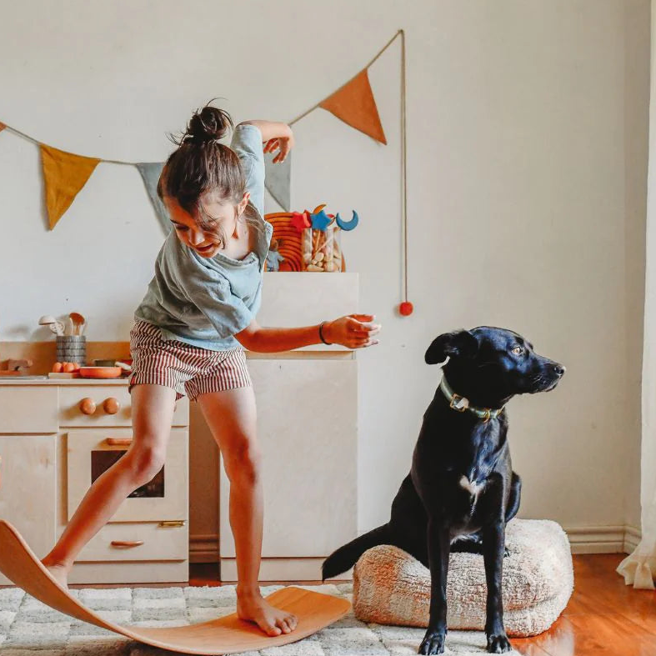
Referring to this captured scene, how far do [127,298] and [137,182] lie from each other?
382 millimetres

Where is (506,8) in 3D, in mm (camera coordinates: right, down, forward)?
(615, -1099, 3475)

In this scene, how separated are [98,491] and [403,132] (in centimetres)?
183

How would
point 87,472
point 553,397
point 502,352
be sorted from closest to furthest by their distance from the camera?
point 502,352
point 87,472
point 553,397

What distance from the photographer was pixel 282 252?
3106 mm

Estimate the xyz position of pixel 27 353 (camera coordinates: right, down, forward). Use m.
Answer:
(-0.97, 0.08, 3.21)

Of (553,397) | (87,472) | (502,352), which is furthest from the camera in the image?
(553,397)

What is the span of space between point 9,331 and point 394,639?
66.8 inches

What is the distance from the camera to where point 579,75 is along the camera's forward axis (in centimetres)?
349

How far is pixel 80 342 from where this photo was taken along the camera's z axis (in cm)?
313

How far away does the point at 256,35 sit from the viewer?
3362 millimetres

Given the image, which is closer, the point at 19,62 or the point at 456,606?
the point at 456,606

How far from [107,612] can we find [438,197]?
69.2 inches

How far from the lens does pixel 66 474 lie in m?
2.90

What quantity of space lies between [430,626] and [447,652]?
6 centimetres

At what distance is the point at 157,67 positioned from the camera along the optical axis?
10.9 feet

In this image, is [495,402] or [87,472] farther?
[87,472]

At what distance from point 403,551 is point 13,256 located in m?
1.66

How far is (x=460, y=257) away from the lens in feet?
11.2

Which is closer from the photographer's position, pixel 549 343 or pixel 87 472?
pixel 87 472

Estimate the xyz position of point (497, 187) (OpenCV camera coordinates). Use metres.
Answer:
(0.58, -0.48, 3.45)

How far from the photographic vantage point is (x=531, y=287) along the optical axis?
3.45 meters

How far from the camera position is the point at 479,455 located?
216 centimetres
